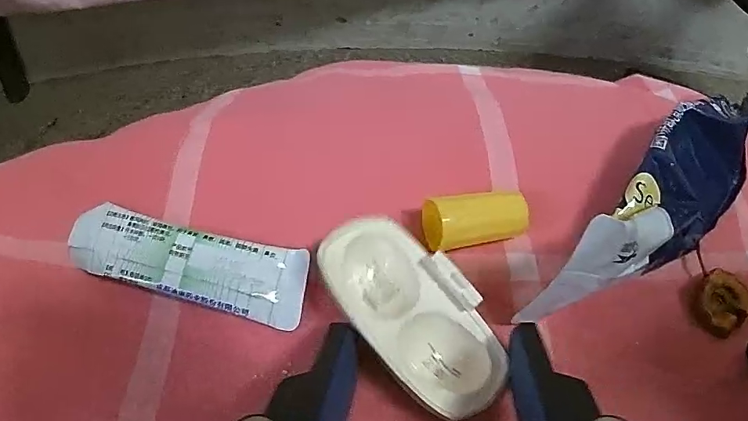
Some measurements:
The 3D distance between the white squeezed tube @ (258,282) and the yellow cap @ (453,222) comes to 0.06 meters.
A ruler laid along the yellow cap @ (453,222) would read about 0.03 meters.
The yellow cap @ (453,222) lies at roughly 0.13 meters from the camera.
